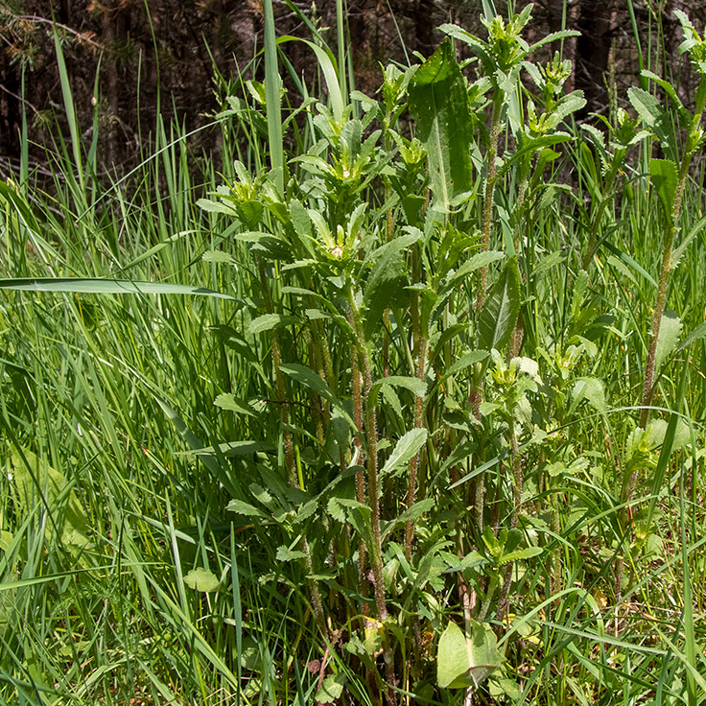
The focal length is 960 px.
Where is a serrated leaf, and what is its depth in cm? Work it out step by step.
Position in the image: (387, 278)
Opposite edges: (367, 333), (407, 231)
Span in pixels = √((407 − 367)² + (333 − 231)²) = 110 px
Physical span ≈ 6.3 cm
Distance = focal length × physical span ÷ span in pixels = 960 × 6.3 ÷ 110 = 55.0 cm
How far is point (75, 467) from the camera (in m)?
0.722
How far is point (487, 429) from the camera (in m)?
0.639
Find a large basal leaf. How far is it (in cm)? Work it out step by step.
Position in the image: (443, 125)
Opposite edges: (438, 47), (450, 206)
Span in pixels = √((450 − 438)² + (206 − 47)²) = 159 px
Physical span ≈ 10.1 cm
Distance = focal length × physical span ÷ span in pixels = 960 × 10.1 ÷ 159 = 61.0 cm
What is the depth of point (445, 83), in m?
0.604
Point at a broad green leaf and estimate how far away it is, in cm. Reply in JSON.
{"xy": [81, 287], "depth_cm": 59.5}
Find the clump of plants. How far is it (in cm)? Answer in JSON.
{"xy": [443, 347], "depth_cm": 67.0}
